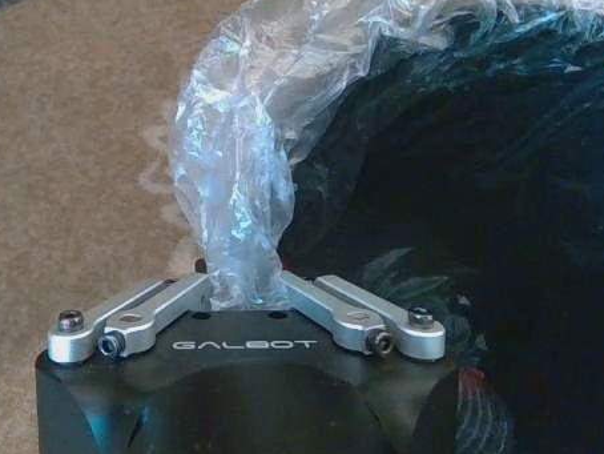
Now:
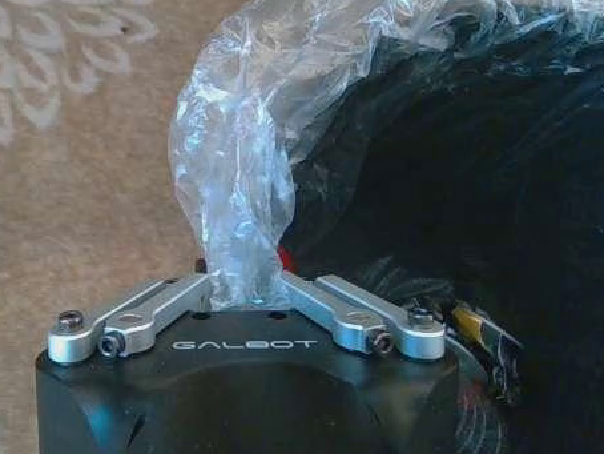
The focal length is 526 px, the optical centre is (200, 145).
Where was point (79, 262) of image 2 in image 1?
out of view
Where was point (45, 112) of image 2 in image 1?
out of view
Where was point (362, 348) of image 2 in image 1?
moved
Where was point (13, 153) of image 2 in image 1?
out of view
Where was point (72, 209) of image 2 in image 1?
out of view
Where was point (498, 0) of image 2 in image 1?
moved
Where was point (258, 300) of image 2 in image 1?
moved
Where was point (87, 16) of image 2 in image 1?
out of view
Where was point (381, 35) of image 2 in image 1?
moved
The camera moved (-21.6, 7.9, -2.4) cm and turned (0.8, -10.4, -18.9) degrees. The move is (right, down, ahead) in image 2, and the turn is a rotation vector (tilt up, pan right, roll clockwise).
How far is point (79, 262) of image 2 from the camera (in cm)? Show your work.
In image 1: out of view, so can't triangulate
Depth by eye ≈ 43.2 cm
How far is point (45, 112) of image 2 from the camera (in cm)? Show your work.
In image 1: out of view, so can't triangulate
Depth by eye ≈ 49.1 cm
